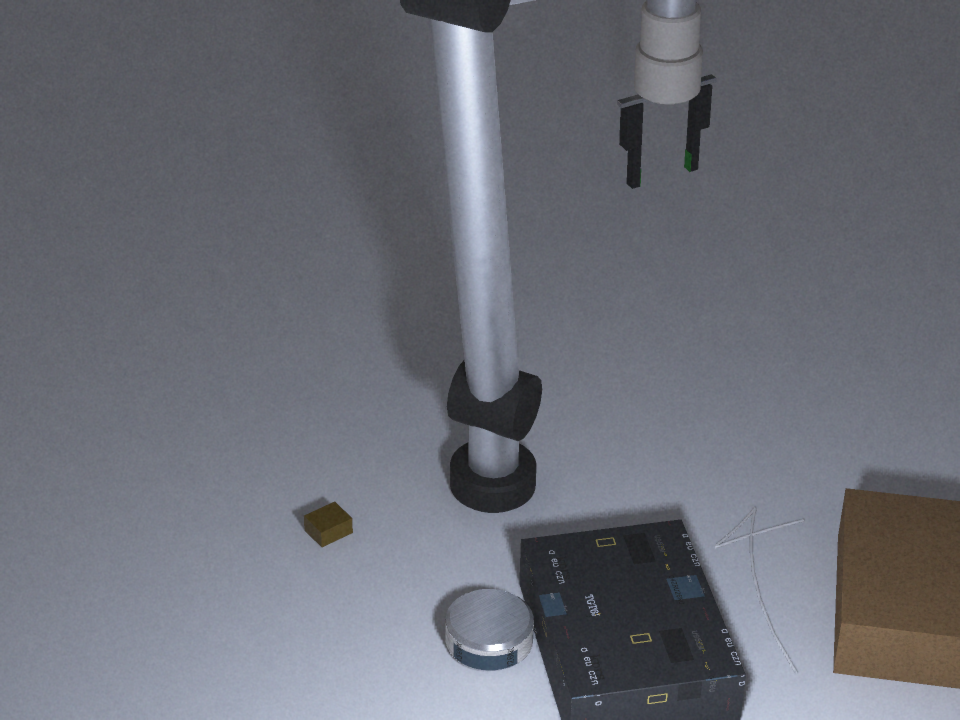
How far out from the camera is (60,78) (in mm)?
2873

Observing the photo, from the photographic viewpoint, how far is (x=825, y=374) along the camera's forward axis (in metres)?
2.354

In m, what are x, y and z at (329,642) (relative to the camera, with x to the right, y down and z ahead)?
(-0.146, 0.274, 2.002)

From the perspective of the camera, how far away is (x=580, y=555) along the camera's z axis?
2014mm

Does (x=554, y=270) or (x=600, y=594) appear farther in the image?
(x=554, y=270)

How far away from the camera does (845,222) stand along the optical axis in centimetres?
260.8

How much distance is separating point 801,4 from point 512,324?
125.0 cm

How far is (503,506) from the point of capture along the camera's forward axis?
2.147 metres

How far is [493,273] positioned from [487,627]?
0.338 meters

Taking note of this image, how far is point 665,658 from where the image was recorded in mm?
1904

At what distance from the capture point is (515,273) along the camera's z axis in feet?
8.227

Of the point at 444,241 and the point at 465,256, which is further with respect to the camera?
the point at 444,241

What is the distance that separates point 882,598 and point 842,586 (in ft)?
0.130

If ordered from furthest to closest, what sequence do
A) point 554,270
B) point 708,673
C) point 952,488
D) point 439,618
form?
1. point 554,270
2. point 952,488
3. point 439,618
4. point 708,673

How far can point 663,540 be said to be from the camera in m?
2.033

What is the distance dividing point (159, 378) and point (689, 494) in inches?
24.20

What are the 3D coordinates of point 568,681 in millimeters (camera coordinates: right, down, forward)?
(81, 293, 1879)

